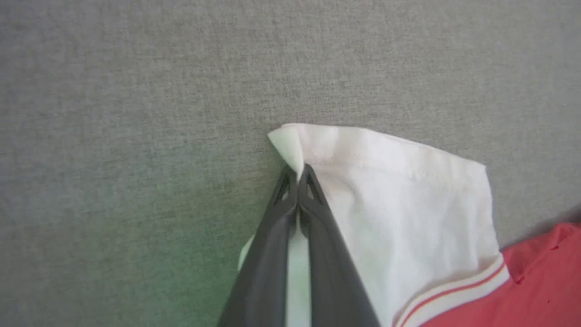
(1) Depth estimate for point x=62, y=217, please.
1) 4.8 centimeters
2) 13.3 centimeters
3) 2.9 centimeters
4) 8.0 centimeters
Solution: 4
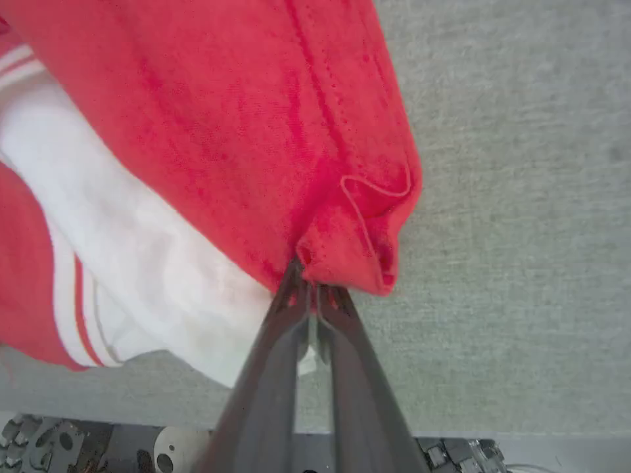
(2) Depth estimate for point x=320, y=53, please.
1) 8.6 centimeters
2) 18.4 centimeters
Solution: 1
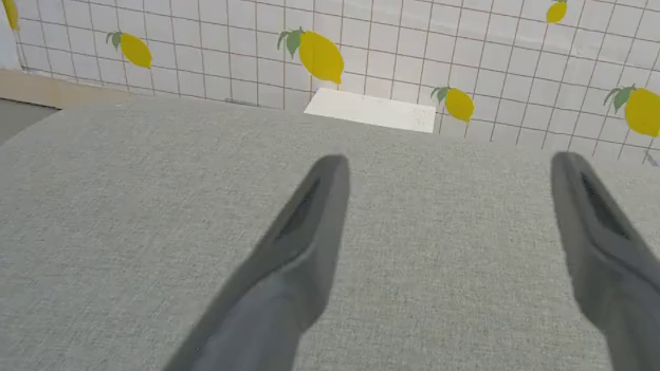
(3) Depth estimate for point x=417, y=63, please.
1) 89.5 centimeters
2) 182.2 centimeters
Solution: 1
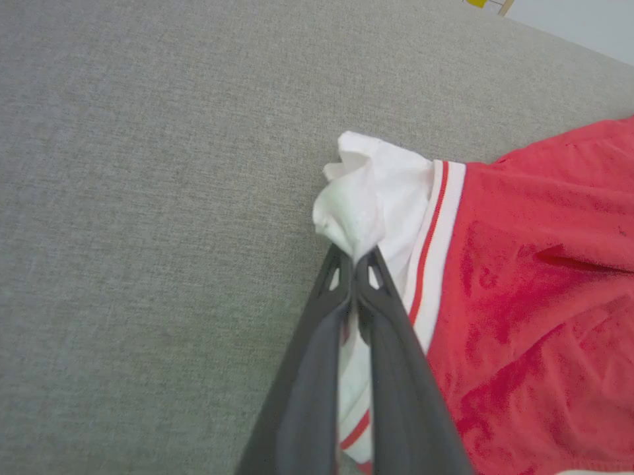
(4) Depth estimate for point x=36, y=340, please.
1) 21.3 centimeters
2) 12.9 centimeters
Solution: 2
